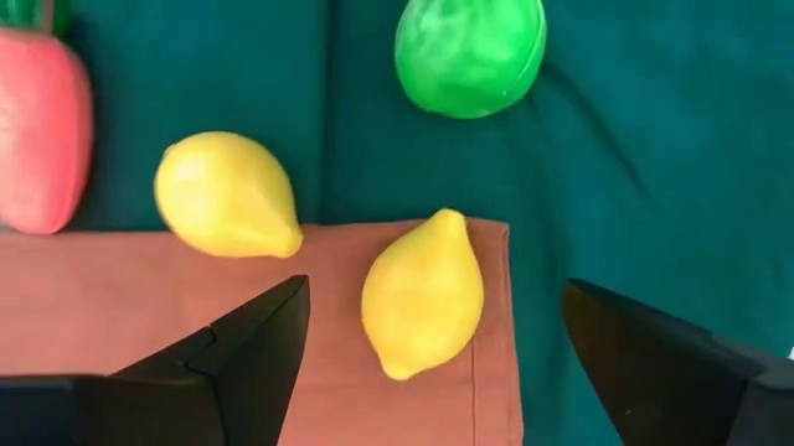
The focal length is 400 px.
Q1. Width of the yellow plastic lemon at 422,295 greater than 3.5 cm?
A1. Yes

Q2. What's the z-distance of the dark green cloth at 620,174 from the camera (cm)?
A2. Roughly 15.7 cm from the viewpoint.

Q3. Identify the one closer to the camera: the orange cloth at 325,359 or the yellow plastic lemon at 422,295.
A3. The yellow plastic lemon is in front.

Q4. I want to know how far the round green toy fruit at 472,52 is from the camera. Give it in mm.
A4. Roughly 122 mm.

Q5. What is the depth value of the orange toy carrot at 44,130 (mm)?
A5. Around 140 mm.

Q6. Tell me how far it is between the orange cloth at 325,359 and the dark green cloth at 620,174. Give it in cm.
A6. My estimate is 14.0 cm.

